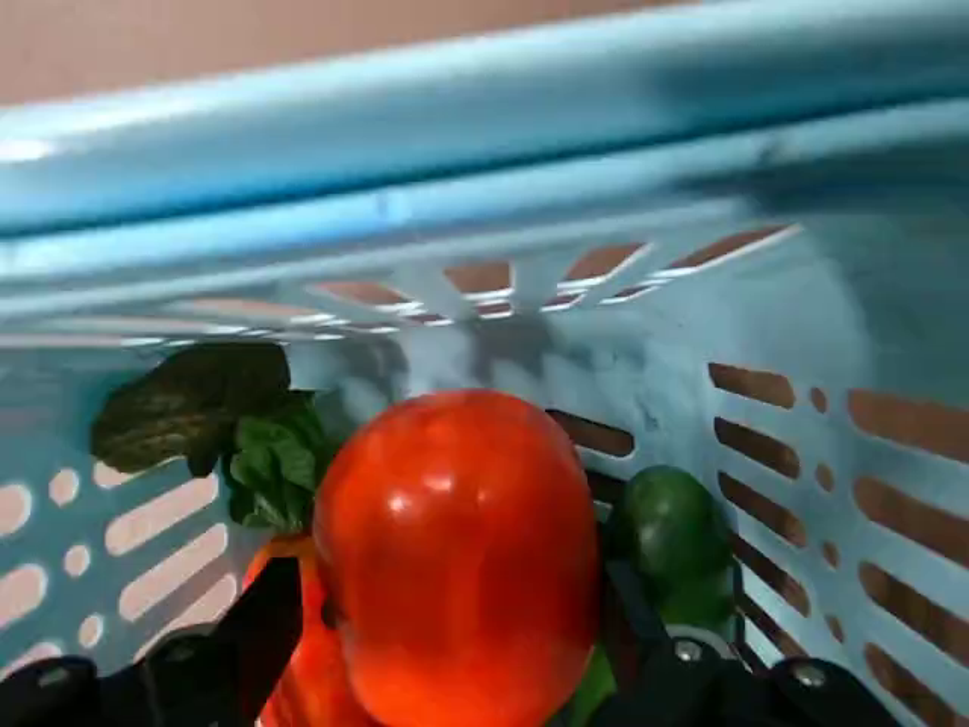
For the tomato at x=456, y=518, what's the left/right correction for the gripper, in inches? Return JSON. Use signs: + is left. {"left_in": -0.1}
